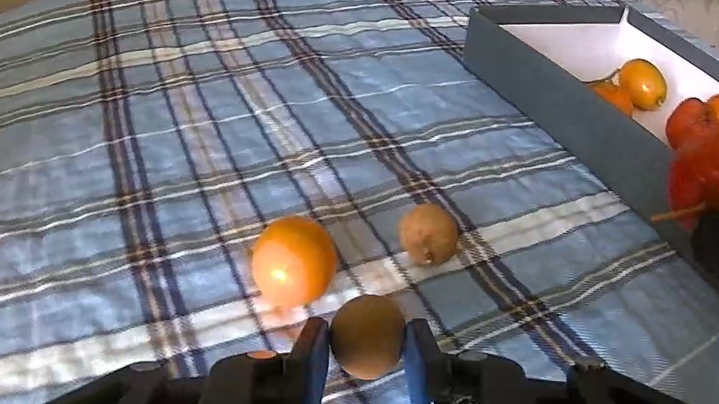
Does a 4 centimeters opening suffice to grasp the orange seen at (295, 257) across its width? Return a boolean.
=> true
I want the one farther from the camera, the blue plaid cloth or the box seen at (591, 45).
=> the box
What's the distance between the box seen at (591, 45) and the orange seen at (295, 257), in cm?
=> about 31.3 centimeters
